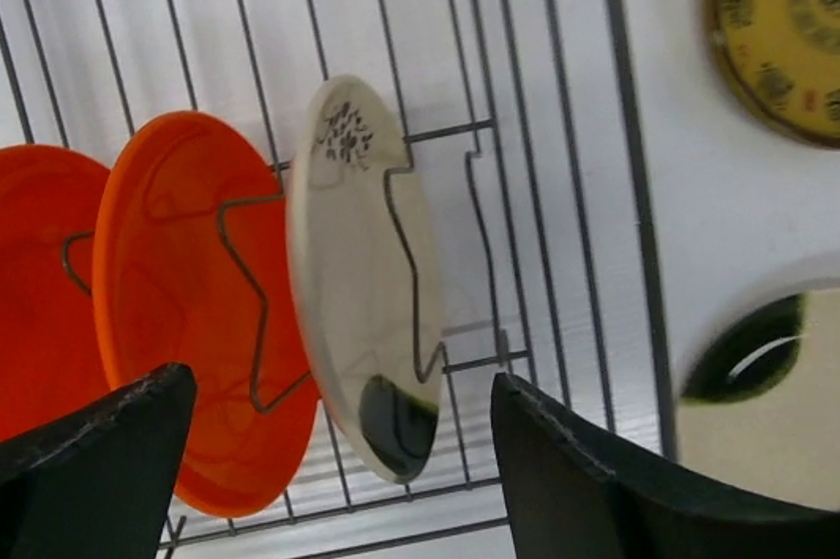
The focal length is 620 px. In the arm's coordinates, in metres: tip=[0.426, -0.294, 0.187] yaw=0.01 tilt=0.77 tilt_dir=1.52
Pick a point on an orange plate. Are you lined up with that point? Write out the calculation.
Orange plate: at (171, 296)
Spot straight below the gripper: (337, 363)
Error right in the image: about -0.052 m
Error up in the image: about 0.017 m
Image right, in the arm's axes = (cos(yaw), sin(yaw)) = (cos(0.01), sin(0.01)) = (1.000, 0.010)
Image up, in the arm's axes = (-sin(yaw), cos(yaw)) = (-0.010, 1.000)
Move = error right * image right + error up * image up = -0.052 * (1.000, 0.010) + 0.017 * (-0.010, 1.000) = (-0.052, 0.016) m
New position = tip + move = (0.426, -0.294) + (-0.052, 0.016) = (0.374, -0.278) m
Distance to move = sqrt((-0.052)^2 + 0.016^2) = 0.054 m
Lined up (within 0.02 m)? 0.054 >= 0.02, so no
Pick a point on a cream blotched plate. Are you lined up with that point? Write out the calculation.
Cream blotched plate: at (351, 272)
Spot straight below the gripper: (337, 363)
Error right in the image: about 0.005 m
Error up in the image: about 0.025 m
Image right, in the arm's axes = (cos(yaw), sin(yaw)) = (cos(0.01), sin(0.01)) = (1.000, 0.010)
Image up, in the arm's axes = (-sin(yaw), cos(yaw)) = (-0.010, 1.000)
Move = error right * image right + error up * image up = 0.005 * (1.000, 0.010) + 0.025 * (-0.010, 1.000) = (0.005, 0.025) m
New position = tip + move = (0.426, -0.294) + (0.005, 0.025) = (0.431, -0.269) m
Distance to move = sqrt(0.005^2 + 0.025^2) = 0.025 m
Lined up (within 0.02 m)? 0.025 >= 0.02, so no
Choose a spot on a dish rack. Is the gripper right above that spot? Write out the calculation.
Dish rack: at (70, 35)
Spot straight below the gripper: (337, 363)
Error right in the image: about -0.125 m
Error up in the image: about 0.130 m
Image right, in the arm's axes = (cos(yaw), sin(yaw)) = (cos(0.01), sin(0.01)) = (1.000, 0.010)
Image up, in the arm's axes = (-sin(yaw), cos(yaw)) = (-0.010, 1.000)
Move = error right * image right + error up * image up = -0.125 * (1.000, 0.010) + 0.130 * (-0.010, 1.000) = (-0.126, 0.129) m
New position = tip + move = (0.426, -0.294) + (-0.126, 0.129) = (0.300, -0.165) m
Distance to move = sqrt((-0.126)^2 + 0.129^2) = 0.180 m
Lined up (within 0.02 m)? 0.180 >= 0.02, so no
